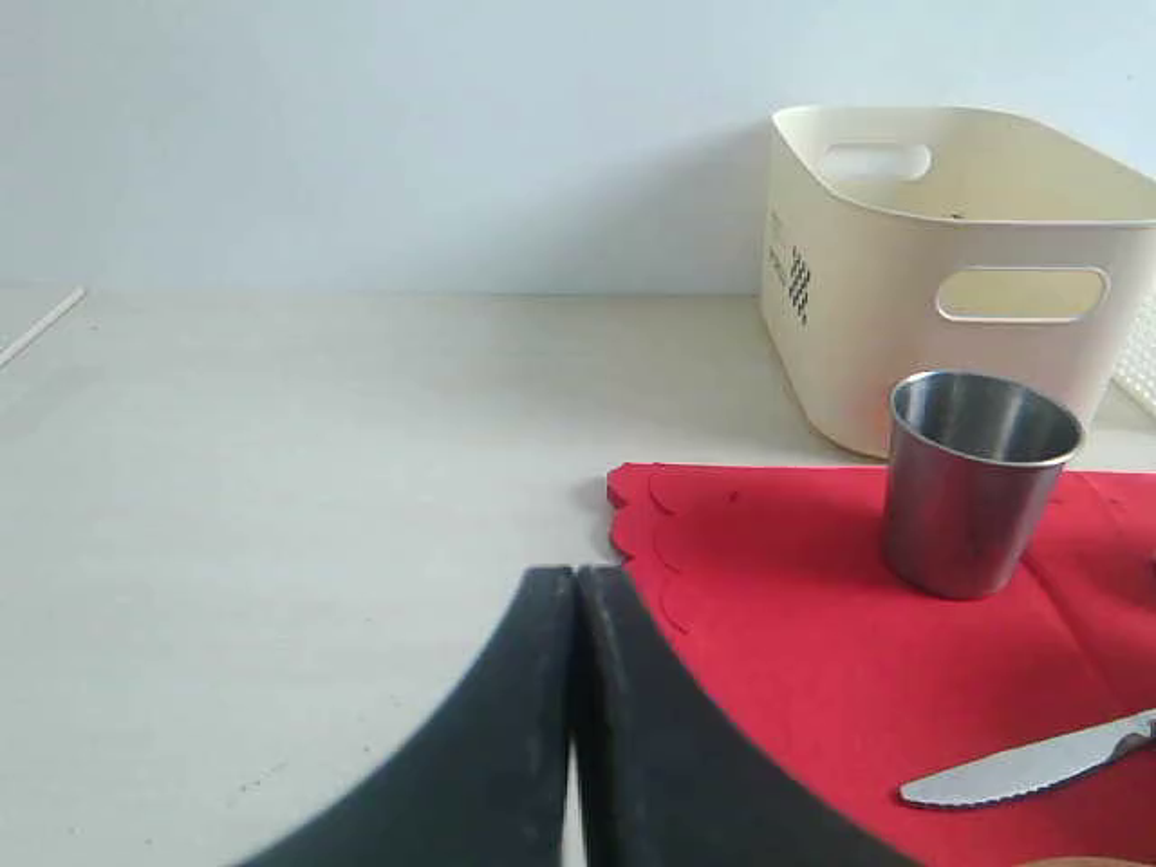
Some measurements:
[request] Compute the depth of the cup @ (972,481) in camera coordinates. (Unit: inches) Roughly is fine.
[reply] 14in, roughly.
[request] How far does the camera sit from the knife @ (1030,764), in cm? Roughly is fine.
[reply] It's 31cm away.
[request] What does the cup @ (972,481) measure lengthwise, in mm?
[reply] Probably 102mm.
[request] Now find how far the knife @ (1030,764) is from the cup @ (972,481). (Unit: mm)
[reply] Around 105mm, point to point.
